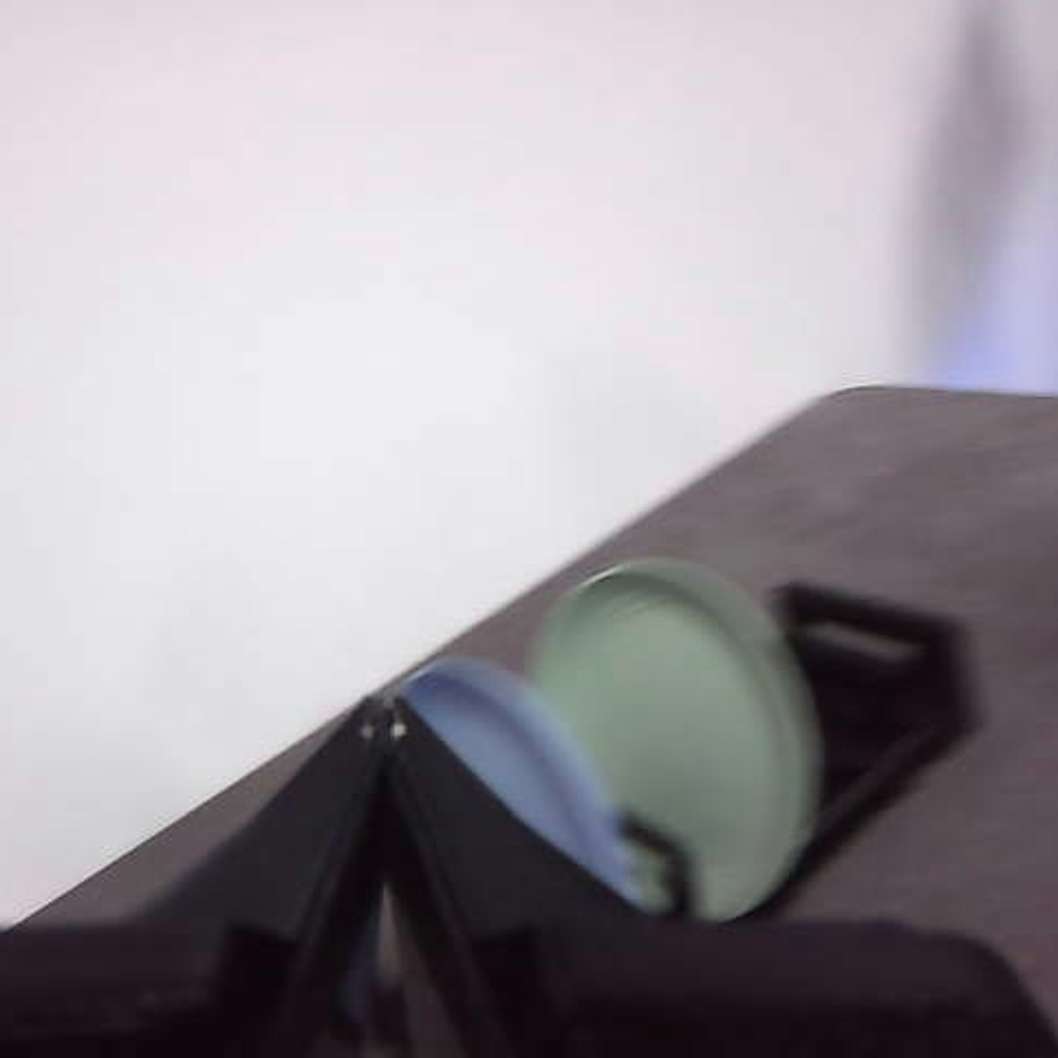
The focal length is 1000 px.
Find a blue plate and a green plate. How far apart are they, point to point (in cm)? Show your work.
Blue plate: at (486, 715), depth ≈ 50.6 cm
Green plate: at (671, 677), depth ≈ 56.5 cm
Difference across the image ≈ 11.1 cm
Depth difference = 56.5 − 50.6 = 5.9 cm
Distance = √(difference across the image² + depth difference²) = √(11.1² + 5.9²) = 12.6 cm
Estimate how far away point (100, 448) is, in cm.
73.6
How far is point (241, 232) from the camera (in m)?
0.77
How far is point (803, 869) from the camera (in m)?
0.56
